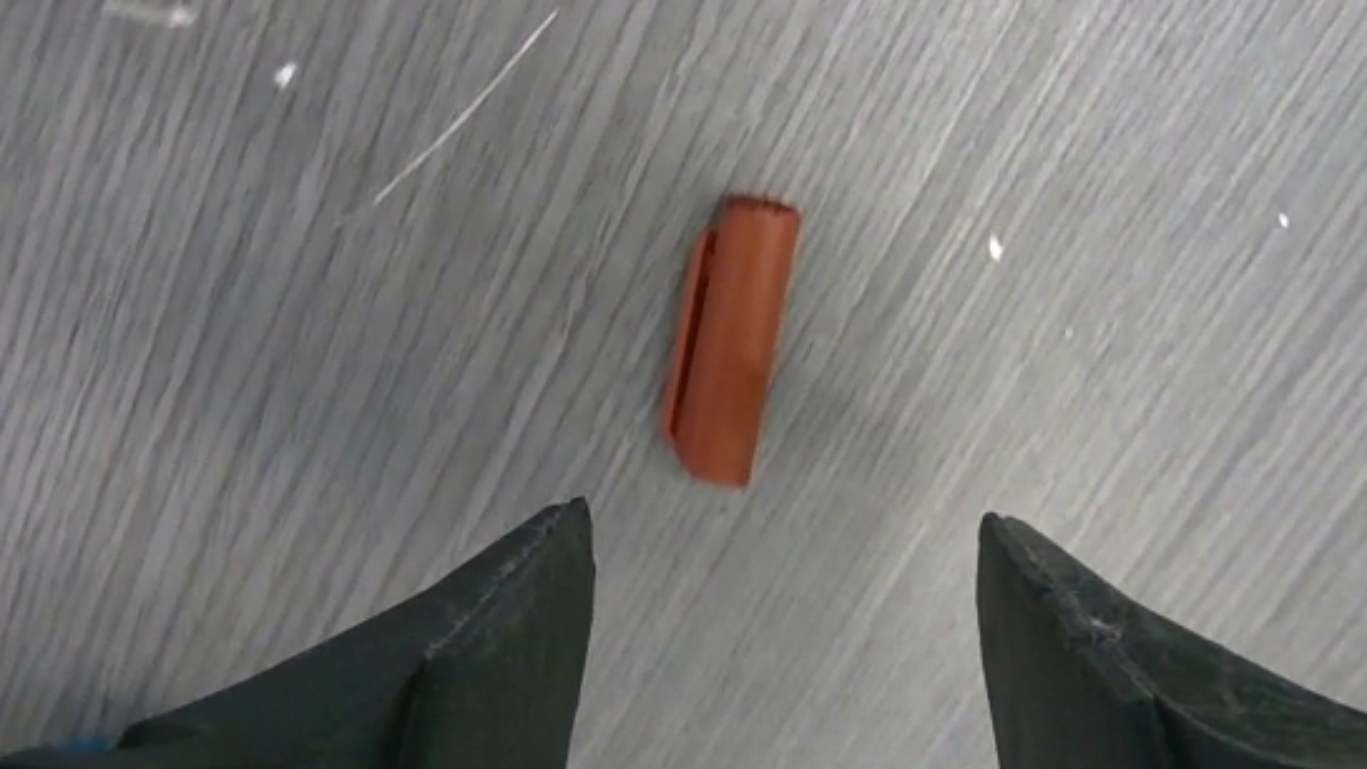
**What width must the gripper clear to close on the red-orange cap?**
About 0.015 m

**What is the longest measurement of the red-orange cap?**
About 0.043 m

